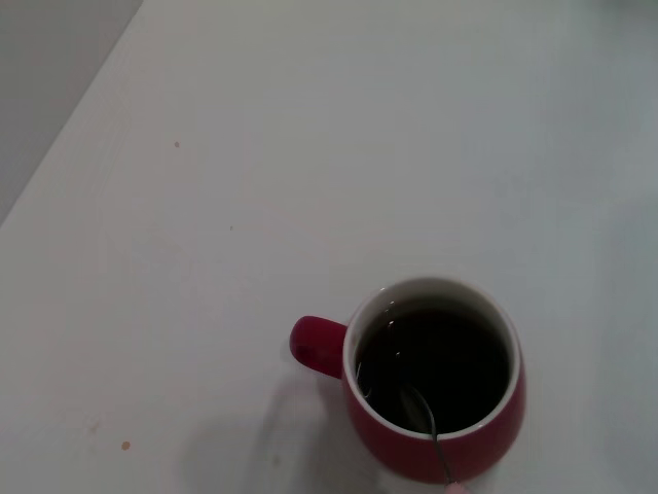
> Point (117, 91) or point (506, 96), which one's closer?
point (506, 96)
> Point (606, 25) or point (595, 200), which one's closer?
point (595, 200)
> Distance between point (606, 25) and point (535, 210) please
17.3 cm
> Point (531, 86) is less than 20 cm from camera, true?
no
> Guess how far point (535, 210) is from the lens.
40.9 cm
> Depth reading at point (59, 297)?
44.3 cm
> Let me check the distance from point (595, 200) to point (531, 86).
10.4 cm
